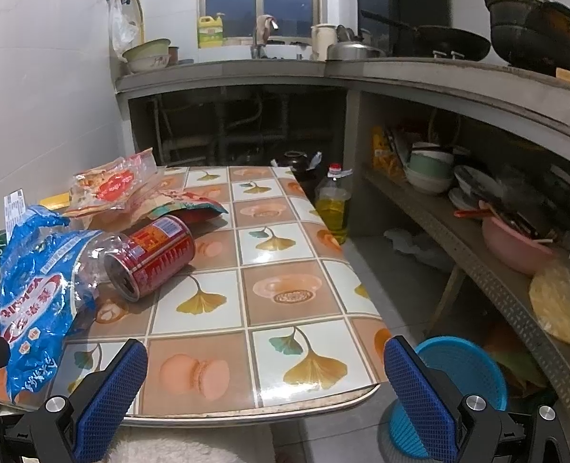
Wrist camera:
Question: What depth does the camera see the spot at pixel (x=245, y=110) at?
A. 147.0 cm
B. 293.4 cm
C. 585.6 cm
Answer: A

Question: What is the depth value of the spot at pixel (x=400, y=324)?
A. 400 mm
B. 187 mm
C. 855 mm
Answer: C

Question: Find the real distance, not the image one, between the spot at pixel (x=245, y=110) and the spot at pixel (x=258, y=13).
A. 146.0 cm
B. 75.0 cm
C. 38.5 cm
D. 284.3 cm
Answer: B

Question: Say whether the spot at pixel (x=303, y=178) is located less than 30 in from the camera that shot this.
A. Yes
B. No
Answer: B

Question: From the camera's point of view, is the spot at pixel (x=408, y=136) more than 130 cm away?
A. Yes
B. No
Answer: B

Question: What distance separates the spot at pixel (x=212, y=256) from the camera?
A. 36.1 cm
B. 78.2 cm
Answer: A

